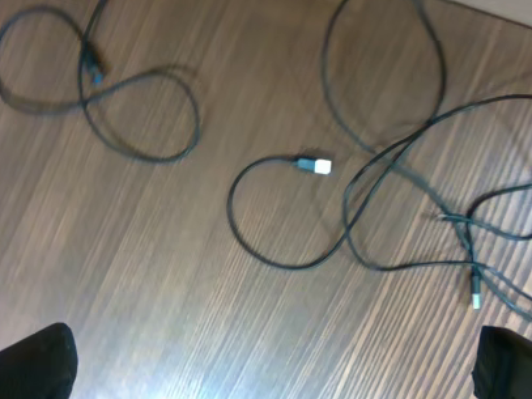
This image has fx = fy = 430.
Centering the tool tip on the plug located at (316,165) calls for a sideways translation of 3.1 centimeters right.
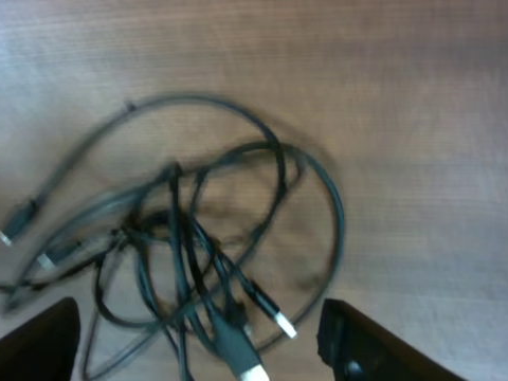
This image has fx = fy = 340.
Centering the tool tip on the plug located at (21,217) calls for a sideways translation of 12.1 centimeters left.
